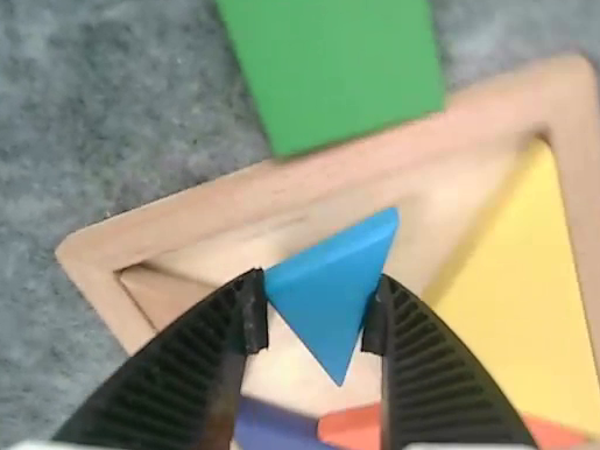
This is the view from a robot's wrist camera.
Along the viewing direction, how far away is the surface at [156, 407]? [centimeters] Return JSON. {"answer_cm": 8.7}
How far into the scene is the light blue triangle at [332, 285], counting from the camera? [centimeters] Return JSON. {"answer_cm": 12.2}
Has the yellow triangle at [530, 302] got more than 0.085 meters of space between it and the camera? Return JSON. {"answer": true}
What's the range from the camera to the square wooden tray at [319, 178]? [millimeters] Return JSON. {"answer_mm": 119}
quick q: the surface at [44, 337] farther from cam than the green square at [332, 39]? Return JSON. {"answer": true}
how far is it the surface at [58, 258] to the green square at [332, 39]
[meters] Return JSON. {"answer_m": 0.086}
